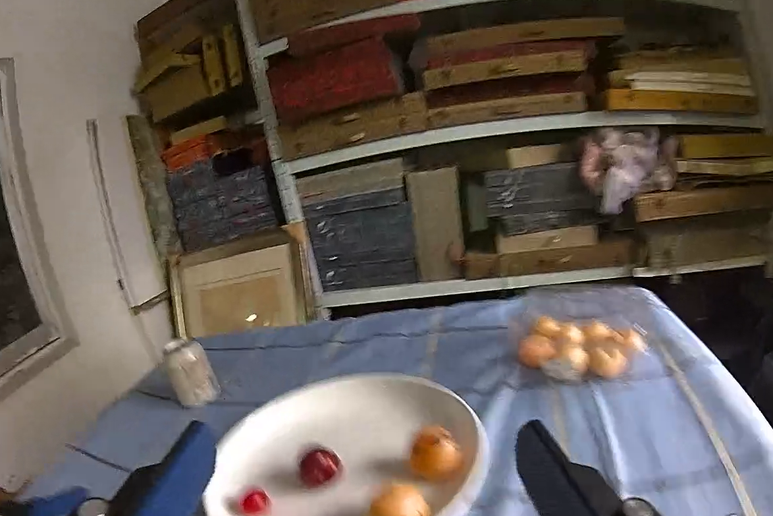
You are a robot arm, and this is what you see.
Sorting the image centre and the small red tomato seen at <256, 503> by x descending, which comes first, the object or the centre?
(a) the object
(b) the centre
b
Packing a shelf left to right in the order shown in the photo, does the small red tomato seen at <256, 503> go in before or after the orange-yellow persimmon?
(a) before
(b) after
a
